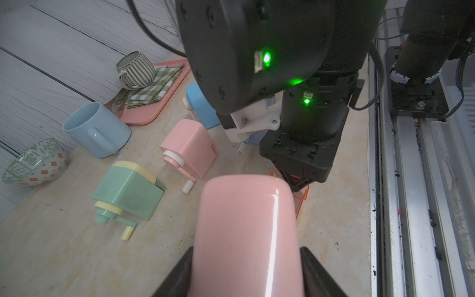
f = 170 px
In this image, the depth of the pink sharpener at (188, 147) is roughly 24.7 centimeters.
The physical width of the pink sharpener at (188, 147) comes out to 7.7 centimeters.
